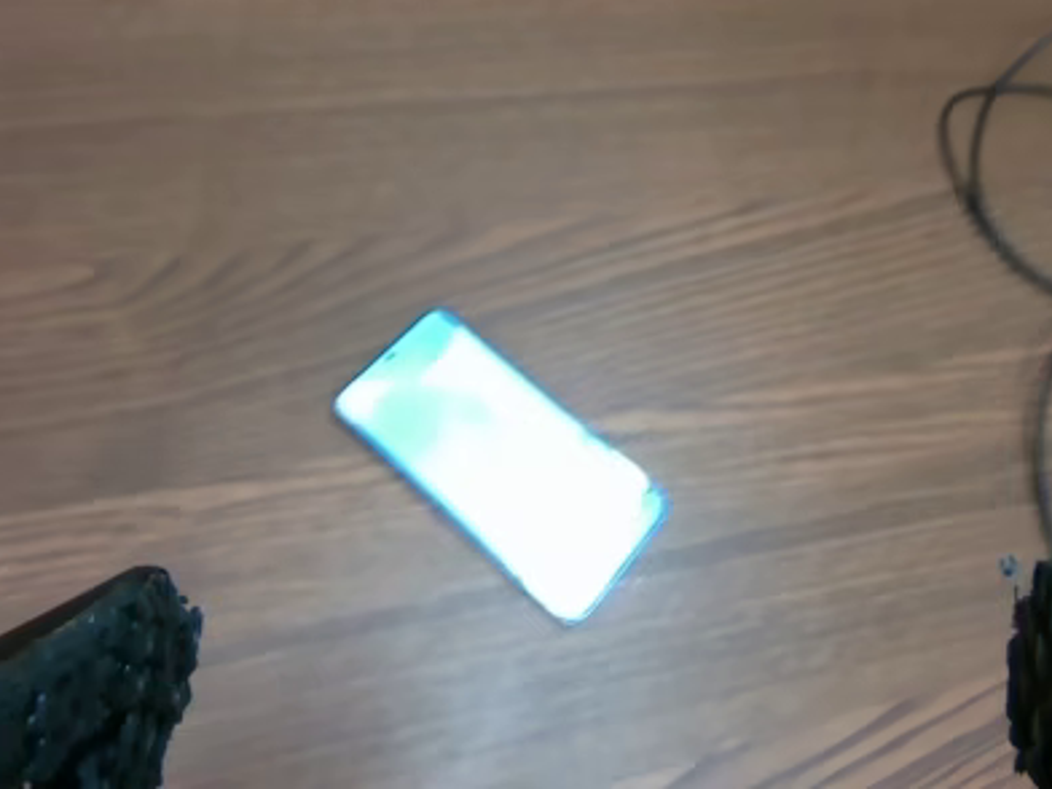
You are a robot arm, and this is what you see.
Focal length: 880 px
Input: Verify: width of the phone @ 535,484 > 10 cm?
Output: no
Input: How far does the phone @ 535,484 extend at its longest? [cm]
Output: 15.6
